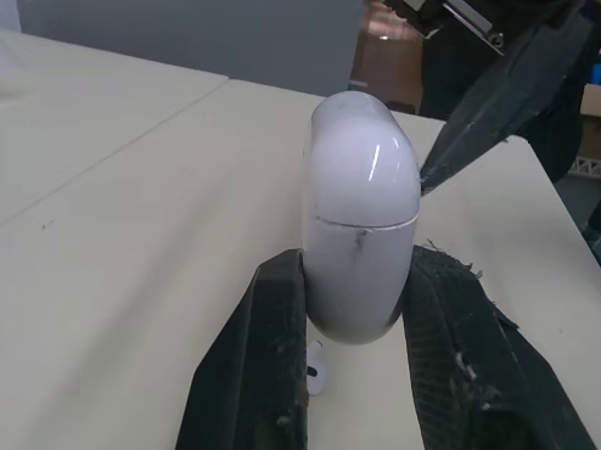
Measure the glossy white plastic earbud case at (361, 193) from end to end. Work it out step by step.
True size ~ 4.5 cm
Endpoints: (352, 342), (368, 95)
Size in pixels = sqrt((368 - 352)**2 + (342 - 95)**2) = 248 px
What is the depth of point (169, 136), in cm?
43.4
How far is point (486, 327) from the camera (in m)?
0.07
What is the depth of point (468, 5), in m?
0.14
